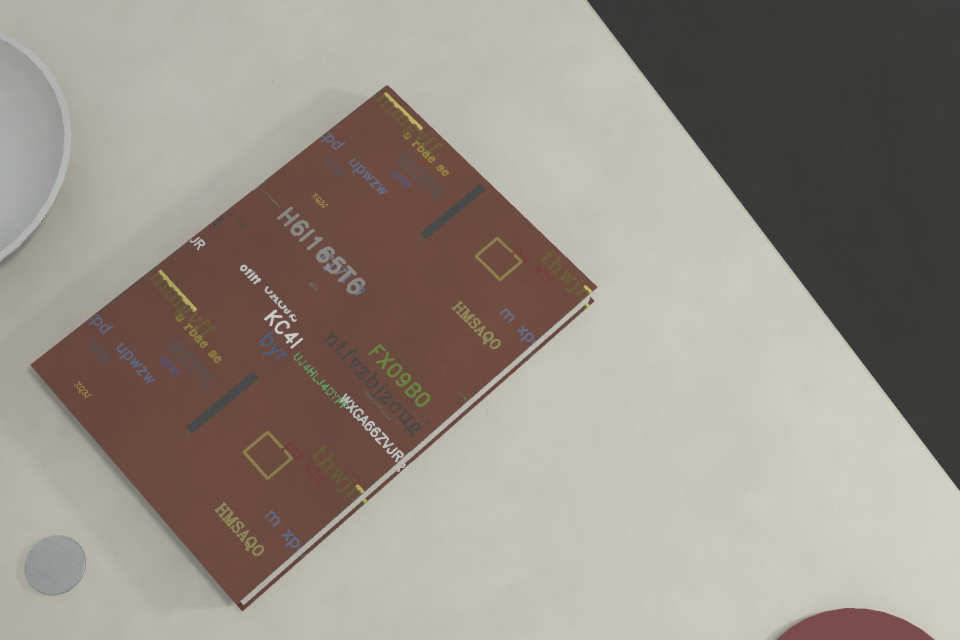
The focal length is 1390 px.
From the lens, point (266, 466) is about 57 cm away.
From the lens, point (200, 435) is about 57 cm away.
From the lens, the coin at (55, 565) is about 57 cm away.
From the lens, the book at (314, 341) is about 59 cm away.
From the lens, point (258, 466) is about 57 cm away.
